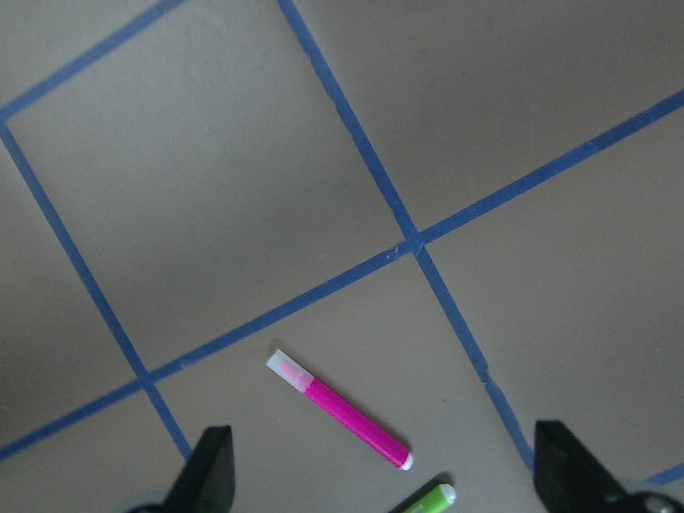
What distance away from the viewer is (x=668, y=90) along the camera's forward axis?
1.077 feet

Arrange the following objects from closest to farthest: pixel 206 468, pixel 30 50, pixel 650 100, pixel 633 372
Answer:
pixel 206 468
pixel 650 100
pixel 633 372
pixel 30 50

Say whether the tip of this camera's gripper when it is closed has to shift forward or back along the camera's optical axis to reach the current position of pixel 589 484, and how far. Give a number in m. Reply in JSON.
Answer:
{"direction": "back", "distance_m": 0.047}

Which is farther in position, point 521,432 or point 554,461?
point 521,432

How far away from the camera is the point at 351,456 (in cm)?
38.6

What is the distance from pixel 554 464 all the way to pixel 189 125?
331 millimetres

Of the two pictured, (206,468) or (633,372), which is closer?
(206,468)

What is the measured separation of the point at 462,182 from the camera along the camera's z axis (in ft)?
1.153

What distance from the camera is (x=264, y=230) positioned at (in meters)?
0.373

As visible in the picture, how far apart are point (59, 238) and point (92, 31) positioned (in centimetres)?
16.1

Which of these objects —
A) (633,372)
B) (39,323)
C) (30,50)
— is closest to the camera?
(633,372)

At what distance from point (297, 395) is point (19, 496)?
0.876 feet

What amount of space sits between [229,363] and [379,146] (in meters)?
0.202

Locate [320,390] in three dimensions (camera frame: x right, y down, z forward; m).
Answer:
(-0.018, 0.102, 0.377)

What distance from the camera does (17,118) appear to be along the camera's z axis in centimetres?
38.6

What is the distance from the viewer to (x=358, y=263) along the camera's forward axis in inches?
14.45

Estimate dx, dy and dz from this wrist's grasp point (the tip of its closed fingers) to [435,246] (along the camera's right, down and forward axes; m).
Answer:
(0.054, -0.065, 0.199)

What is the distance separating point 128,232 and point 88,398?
0.143 metres

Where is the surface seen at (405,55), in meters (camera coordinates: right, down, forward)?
(0.043, -0.140, 0.346)

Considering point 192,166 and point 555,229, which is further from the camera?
point 192,166

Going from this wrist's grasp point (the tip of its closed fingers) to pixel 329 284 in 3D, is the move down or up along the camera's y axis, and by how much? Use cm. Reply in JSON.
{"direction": "up", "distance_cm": 3.6}

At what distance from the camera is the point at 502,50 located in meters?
0.338

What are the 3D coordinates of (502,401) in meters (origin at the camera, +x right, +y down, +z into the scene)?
(0.117, 0.107, 0.366)

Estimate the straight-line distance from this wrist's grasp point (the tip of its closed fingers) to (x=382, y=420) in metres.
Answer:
0.230

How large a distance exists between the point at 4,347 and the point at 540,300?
16.85 inches

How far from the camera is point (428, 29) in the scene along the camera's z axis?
342 millimetres

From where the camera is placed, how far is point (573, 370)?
0.358 meters
